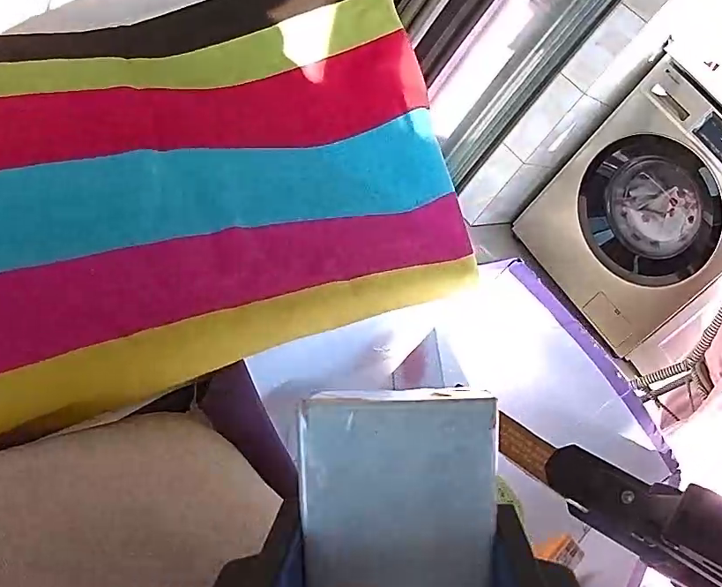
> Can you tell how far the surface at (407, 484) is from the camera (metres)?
I'd say 0.107 metres.
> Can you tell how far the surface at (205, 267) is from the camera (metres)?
I'd say 0.220 metres.
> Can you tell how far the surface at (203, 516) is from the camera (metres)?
I'd say 0.146 metres.
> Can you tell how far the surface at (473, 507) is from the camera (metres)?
I'd say 0.105 metres.
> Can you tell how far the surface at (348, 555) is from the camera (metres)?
I'd say 0.104 metres.
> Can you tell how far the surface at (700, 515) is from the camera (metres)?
I'd say 0.115 metres.
